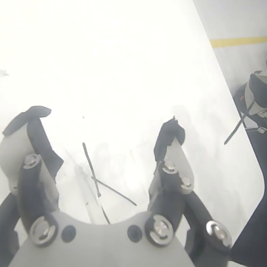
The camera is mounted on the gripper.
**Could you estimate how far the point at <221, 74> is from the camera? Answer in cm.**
44.3 centimetres

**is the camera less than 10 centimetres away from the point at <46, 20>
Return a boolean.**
False

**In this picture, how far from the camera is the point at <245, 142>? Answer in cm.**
45.7 centimetres

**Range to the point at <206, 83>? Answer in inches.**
15.7 inches

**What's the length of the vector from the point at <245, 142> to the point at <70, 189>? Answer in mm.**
452 millimetres

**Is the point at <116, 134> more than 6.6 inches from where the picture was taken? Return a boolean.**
True

